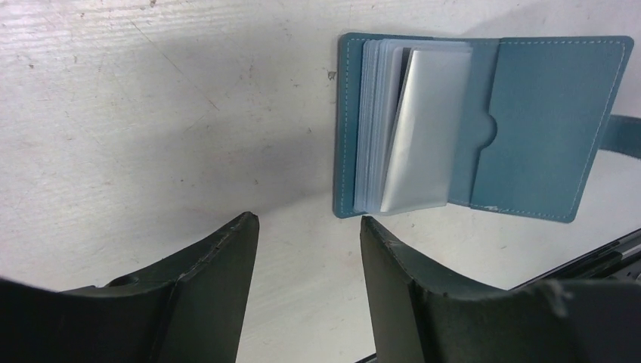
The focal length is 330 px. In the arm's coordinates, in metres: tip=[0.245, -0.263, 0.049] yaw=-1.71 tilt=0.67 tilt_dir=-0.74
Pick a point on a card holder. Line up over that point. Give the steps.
Card holder: at (543, 81)
Going straight down, the gripper lands at: (281, 193)
Gap right in the image: about 0.137 m
Gap up in the image: about 0.061 m
Image right, in the arm's axes = (cos(yaw), sin(yaw)) = (cos(-1.71), sin(-1.71)) = (-0.139, -0.990)
Image up, in the arm's axes = (-sin(yaw), cos(yaw)) = (0.990, -0.139)
Move = gap right * image right + gap up * image up = 0.137 * (-0.139, -0.990) + 0.061 * (0.990, -0.139) = (0.041, -0.144) m
Goal = tip + move = (0.245, -0.263) + (0.041, -0.144) = (0.286, -0.407) m
Distance to move = sqrt(0.041^2 + (-0.144)^2) = 0.150 m
Already lined up (within 0.02 m)? 0.150 >= 0.02, so no
